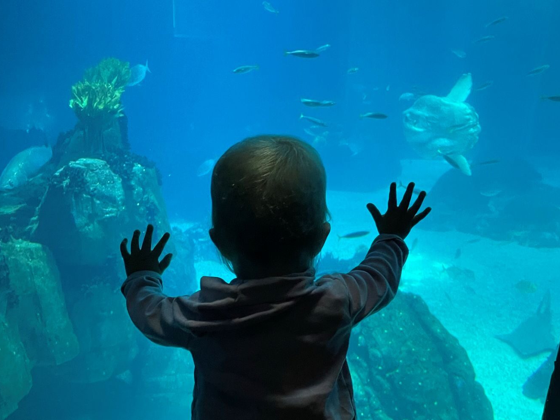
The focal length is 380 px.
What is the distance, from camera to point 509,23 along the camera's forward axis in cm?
2503

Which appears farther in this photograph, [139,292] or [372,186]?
[372,186]

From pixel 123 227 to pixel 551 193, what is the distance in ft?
57.0

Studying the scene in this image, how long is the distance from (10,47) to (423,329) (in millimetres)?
31631

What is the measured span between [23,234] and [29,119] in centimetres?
2165

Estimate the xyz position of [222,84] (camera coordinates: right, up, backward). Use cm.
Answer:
(-817, 1764, -5319)

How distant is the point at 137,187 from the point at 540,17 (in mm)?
27300

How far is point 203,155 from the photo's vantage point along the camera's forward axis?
2787 centimetres

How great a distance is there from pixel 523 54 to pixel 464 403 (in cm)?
2527

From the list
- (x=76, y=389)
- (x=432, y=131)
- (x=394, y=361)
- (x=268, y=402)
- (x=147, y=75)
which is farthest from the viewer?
(x=147, y=75)

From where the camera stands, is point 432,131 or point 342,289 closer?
point 342,289

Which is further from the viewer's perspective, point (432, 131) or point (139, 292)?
point (432, 131)

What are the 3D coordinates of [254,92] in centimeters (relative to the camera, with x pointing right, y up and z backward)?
(-329, 1538, -4944)

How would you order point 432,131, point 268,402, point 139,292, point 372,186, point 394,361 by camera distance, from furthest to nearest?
point 372,186, point 432,131, point 394,361, point 139,292, point 268,402

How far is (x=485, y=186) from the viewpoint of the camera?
53.9ft

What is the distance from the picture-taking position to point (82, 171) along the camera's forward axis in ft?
27.3

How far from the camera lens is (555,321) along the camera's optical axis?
925cm

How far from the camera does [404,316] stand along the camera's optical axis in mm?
6974

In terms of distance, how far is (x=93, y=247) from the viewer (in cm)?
875

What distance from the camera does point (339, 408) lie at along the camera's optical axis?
3.33 ft

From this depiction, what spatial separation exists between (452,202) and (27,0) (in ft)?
100.0

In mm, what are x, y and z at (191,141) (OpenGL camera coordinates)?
(-9714, 7549, -41336)

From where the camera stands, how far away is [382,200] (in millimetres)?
18913
